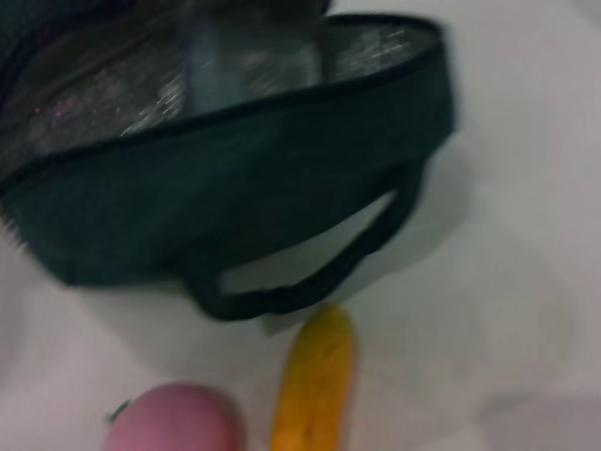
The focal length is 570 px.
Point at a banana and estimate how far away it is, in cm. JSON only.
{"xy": [315, 385], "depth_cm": 29.5}
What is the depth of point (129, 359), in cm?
32.6
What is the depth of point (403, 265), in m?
0.352
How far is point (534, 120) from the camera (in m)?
0.419
